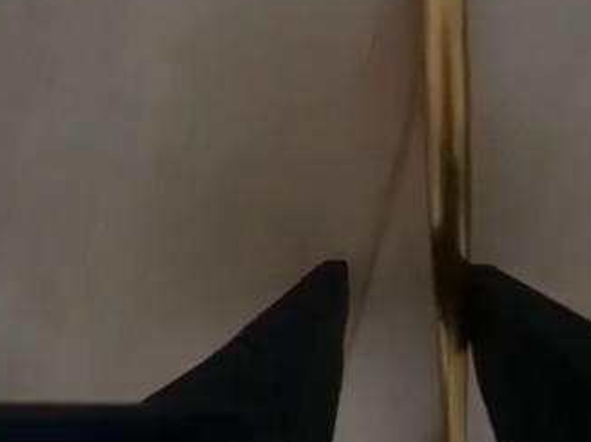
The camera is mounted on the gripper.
gripper translation to the slim gold utensil @ x=446, y=75 (centimetres):
right 0.4, then up 4.0, then forward 0.1
